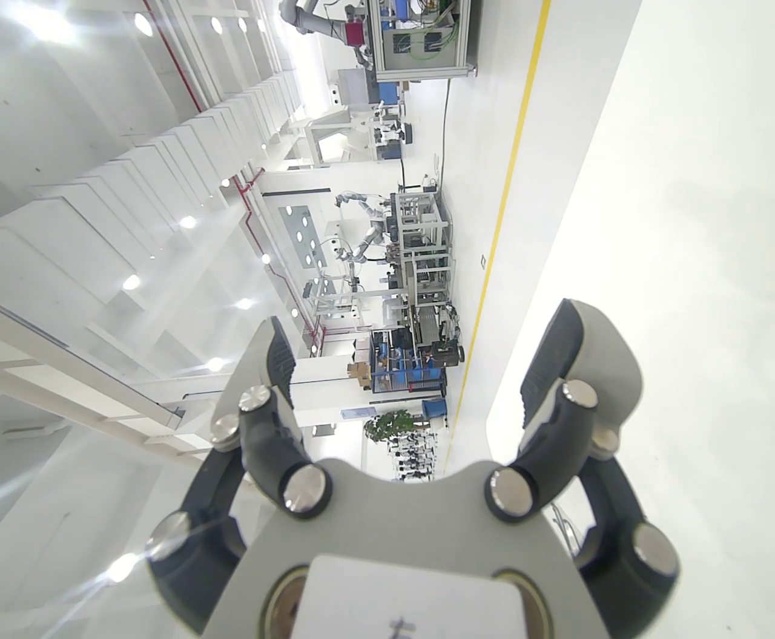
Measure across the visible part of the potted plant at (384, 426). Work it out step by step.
Actual size ≈ 115.6 cm
Edges: (365, 433), (414, 416)
Size in the image = √((414 - 365)² + (433 - 416)²) = 52 px
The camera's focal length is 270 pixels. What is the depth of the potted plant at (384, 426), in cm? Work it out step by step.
Distance from the camera = focal length · actual size / size in the image = 270 · 115.6 / 52 = 600.2 cm
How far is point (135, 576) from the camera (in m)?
3.585
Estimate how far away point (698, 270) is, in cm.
19.9
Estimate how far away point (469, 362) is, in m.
3.815
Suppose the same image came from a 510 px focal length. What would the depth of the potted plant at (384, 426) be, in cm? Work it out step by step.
Distance from the camera = focal length · actual size / size in the image = 510 · 115.6 / 52 = 1133.8 cm
